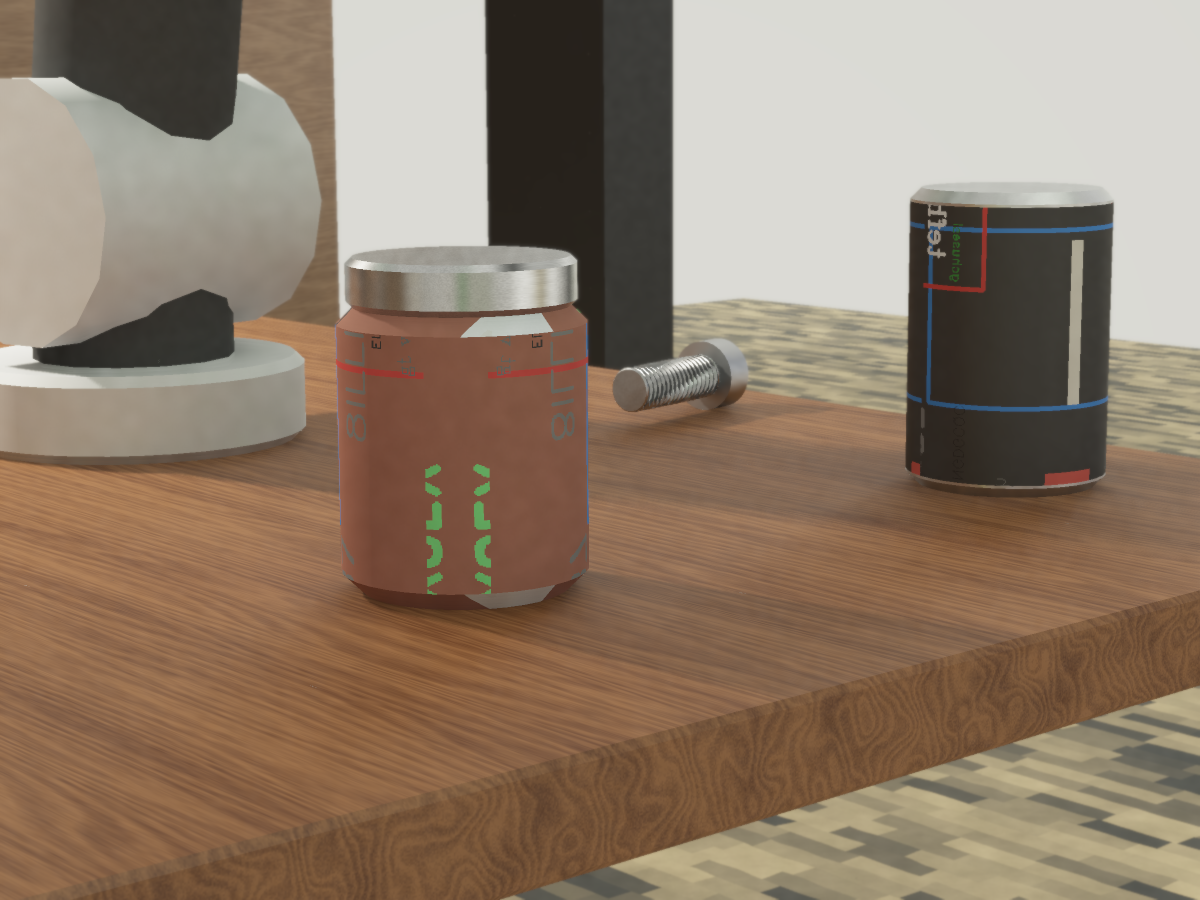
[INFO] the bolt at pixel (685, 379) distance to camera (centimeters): 104
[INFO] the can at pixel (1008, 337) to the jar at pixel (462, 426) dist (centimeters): 25
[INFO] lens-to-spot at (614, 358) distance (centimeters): 345
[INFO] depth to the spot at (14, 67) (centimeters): 465
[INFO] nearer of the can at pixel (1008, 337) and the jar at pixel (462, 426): jar
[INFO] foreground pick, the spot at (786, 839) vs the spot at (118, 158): spot at (118, 158)
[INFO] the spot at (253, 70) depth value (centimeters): 555
